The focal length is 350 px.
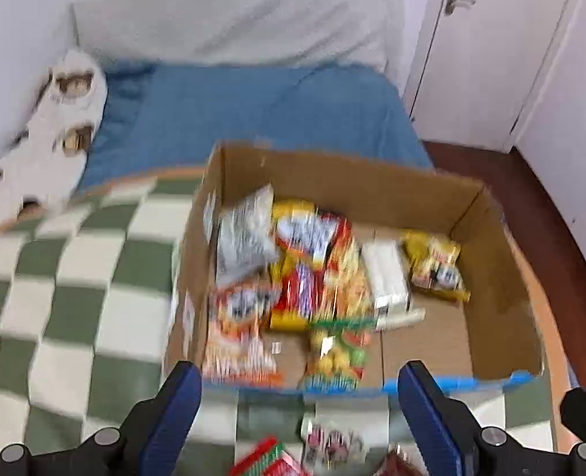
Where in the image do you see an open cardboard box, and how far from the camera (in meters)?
[501, 336], 0.327 meters

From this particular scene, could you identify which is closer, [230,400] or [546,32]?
[230,400]

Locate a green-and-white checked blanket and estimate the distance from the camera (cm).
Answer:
[64, 295], 33.9 cm

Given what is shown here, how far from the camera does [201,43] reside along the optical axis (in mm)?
1432

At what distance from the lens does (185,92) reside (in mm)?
1307

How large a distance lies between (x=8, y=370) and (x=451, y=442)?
1.415ft

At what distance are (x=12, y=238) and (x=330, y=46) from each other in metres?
1.538

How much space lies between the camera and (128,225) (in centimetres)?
41.0

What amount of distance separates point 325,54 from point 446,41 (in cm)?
65.9

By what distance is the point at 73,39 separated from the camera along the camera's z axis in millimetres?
1260

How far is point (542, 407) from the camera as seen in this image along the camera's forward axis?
1.062ft

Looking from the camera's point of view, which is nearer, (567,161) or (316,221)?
(316,221)

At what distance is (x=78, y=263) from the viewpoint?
14.31 inches

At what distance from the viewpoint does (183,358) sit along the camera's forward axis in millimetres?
270

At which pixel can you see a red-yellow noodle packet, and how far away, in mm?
(325, 267), 364 mm

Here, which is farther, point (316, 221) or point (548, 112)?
point (548, 112)

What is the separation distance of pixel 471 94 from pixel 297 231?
1922mm

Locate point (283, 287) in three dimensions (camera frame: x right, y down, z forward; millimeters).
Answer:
(-10, 51, 361)

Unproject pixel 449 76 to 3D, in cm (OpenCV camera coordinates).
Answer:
(86.1, -92.3, 168.0)

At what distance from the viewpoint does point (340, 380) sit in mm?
305
